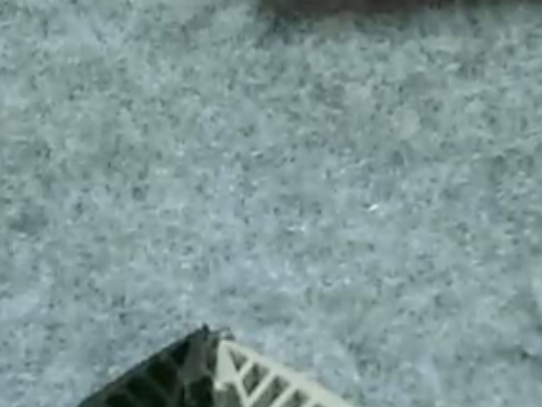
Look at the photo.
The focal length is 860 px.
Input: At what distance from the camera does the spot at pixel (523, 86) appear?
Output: Roughly 13.2 cm.
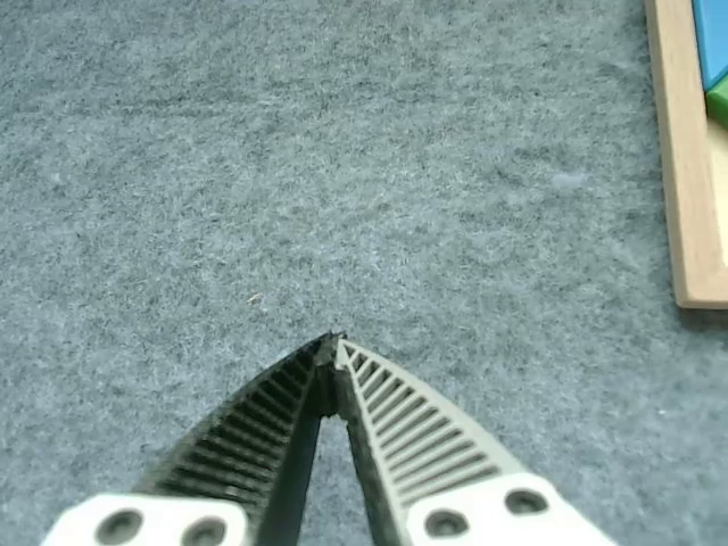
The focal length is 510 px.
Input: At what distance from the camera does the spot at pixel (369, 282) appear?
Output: Roughly 16.1 cm.
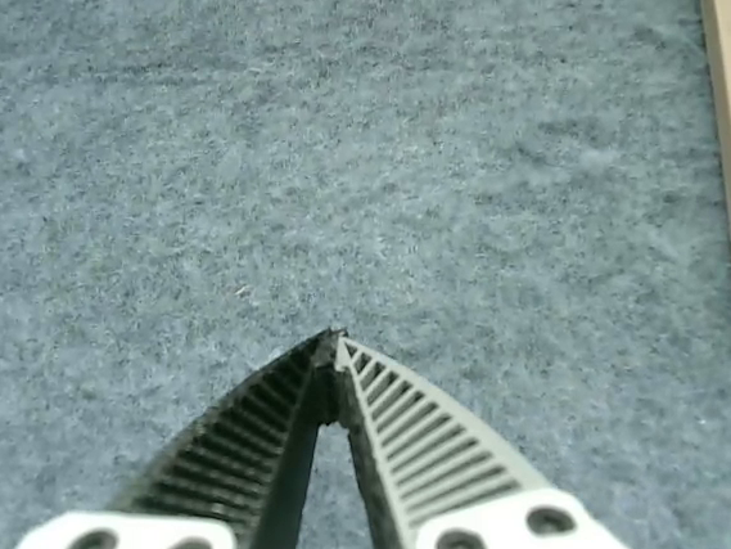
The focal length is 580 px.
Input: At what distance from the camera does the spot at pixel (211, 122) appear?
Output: Roughly 18.7 cm.
